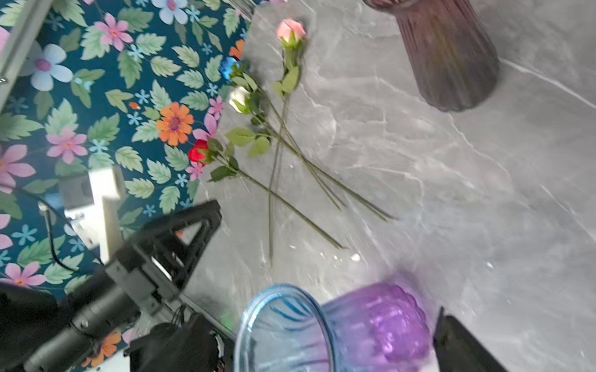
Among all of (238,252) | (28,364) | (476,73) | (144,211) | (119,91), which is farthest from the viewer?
(144,211)

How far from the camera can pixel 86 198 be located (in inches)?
11.46

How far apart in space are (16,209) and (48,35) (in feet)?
1.059

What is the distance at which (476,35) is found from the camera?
0.309 meters

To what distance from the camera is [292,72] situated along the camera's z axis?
63.0 cm

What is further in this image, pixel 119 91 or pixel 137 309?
pixel 119 91

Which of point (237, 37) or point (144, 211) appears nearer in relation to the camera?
point (144, 211)

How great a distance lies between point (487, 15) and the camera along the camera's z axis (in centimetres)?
40.4

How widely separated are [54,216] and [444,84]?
2.551 feet

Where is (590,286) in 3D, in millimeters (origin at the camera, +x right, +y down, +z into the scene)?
(290, 93, 283)

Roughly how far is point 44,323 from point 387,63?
536 millimetres

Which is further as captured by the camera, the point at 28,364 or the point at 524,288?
the point at 524,288

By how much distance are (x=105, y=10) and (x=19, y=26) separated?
160 mm

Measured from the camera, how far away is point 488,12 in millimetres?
405

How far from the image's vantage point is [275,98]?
668mm

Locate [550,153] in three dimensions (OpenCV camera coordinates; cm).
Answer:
(29.2, -3.6, 32.4)

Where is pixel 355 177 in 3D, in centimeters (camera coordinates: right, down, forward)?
(9.8, -1.5, 48.3)

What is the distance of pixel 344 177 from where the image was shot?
1.632ft

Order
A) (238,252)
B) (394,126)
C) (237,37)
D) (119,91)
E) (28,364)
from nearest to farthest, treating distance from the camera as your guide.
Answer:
(28,364) → (394,126) → (238,252) → (119,91) → (237,37)

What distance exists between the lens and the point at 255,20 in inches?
32.04

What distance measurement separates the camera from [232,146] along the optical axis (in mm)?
728

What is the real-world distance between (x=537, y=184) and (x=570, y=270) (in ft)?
0.291

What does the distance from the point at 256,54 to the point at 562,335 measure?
0.766m
